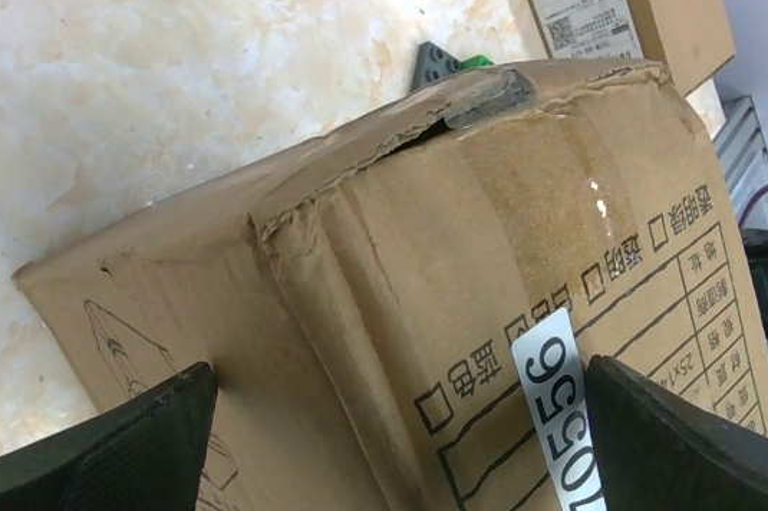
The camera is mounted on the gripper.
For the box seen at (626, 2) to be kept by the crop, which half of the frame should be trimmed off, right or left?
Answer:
left
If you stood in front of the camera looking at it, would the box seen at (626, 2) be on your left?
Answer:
yes
